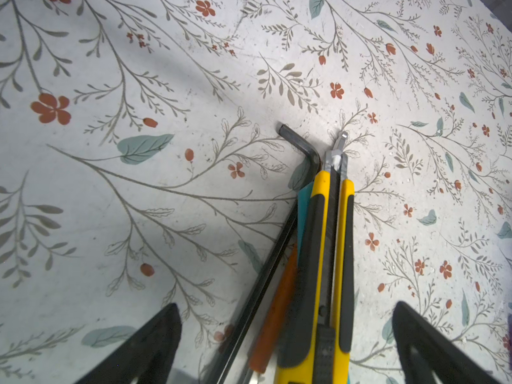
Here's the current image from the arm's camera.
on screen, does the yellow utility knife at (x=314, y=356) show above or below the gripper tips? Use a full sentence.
The yellow utility knife at (x=314, y=356) appears below the gripper tips in the image.
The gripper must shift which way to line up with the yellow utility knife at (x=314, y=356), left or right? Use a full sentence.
With respect to the fingers, the yellow utility knife at (x=314, y=356) is located on the right.
